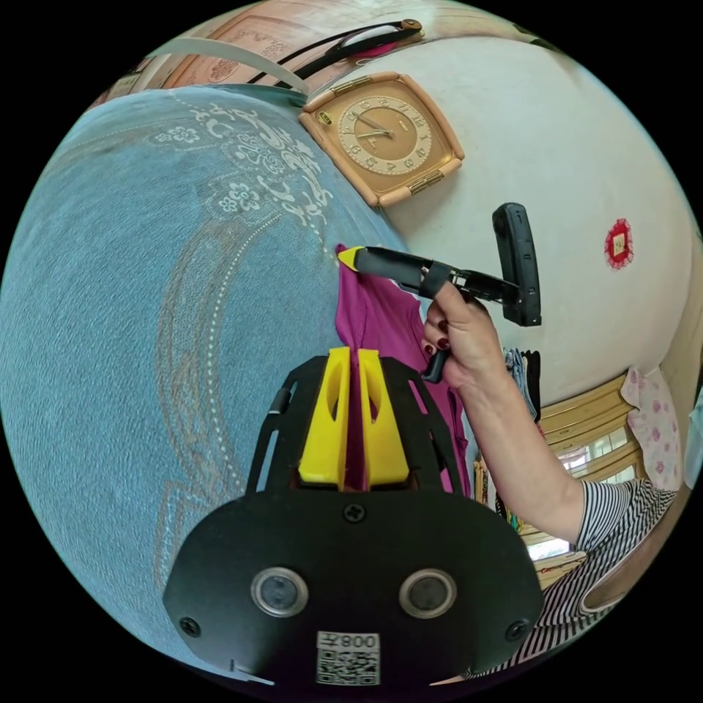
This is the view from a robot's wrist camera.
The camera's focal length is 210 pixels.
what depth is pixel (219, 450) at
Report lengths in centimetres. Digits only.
9.2
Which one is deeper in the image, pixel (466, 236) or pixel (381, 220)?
pixel (466, 236)
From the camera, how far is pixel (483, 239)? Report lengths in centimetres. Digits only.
66.6
